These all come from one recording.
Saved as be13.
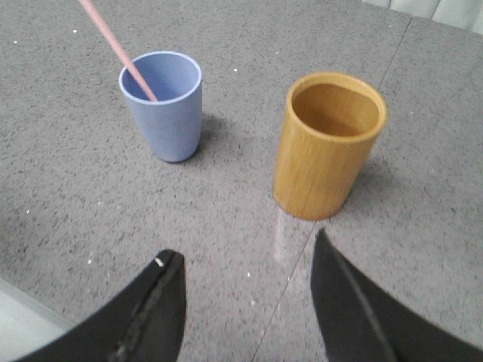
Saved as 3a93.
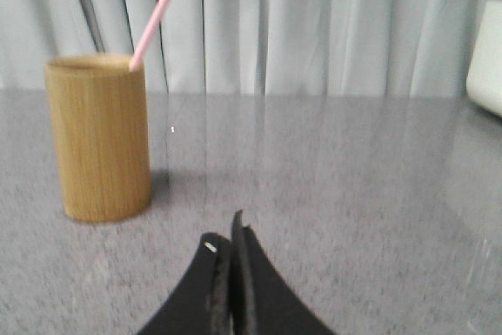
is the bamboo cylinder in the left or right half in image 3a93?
Left
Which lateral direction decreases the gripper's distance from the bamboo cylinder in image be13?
Right
